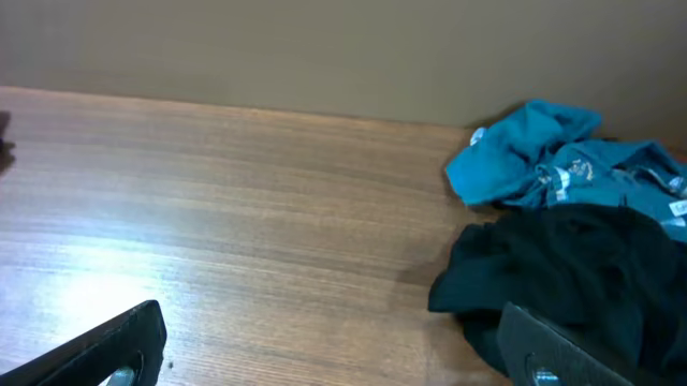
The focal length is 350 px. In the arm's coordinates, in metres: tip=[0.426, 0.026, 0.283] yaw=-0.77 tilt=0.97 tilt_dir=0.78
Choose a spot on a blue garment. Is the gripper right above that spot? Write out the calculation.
Blue garment: pixel (535, 165)
Going straight down, the gripper lands at: (333, 377)
Error right in the picture ≈ 0.251 m
Error up in the picture ≈ 0.237 m
Picture right, in the arm's axes = (cos(yaw), sin(yaw)) = (cos(-0.77), sin(-0.77)) = (0.718, -0.696)
Picture up, in the arm's axes = (-sin(yaw), cos(yaw)) = (0.696, 0.718)
Move = error right * picture right + error up * picture up = 0.251 * (0.718, -0.696) + 0.237 * (0.696, 0.718) = (0.345, -0.005) m
Target = tip + move = (0.426, 0.026) + (0.345, -0.005) = (0.771, 0.021) m
Distance to move = sqrt(0.345^2 + (-0.005)^2) = 0.345 m
Lined up (within 0.02 m)? 0.345 >= 0.02, so no
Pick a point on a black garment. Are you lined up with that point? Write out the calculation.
Black garment: pixel (583, 262)
Going straight down, the gripper lands at: (333, 377)
Error right in the picture ≈ 0.218 m
Error up in the picture ≈ 0.086 m
Picture right, in the arm's axes = (cos(yaw), sin(yaw)) = (cos(-0.77), sin(-0.77)) = (0.718, -0.696)
Picture up, in the arm's axes = (-sin(yaw), cos(yaw)) = (0.696, 0.718)
Move = error right * picture right + error up * picture up = 0.218 * (0.718, -0.696) + 0.086 * (0.696, 0.718) = (0.216, -0.090) m
Target = tip + move = (0.426, 0.026) + (0.216, -0.090) = (0.642, -0.064) m
Distance to move = sqrt(0.216^2 + (-0.090)^2) = 0.234 m
Lined up (within 0.02 m)? 0.234 >= 0.02, so no
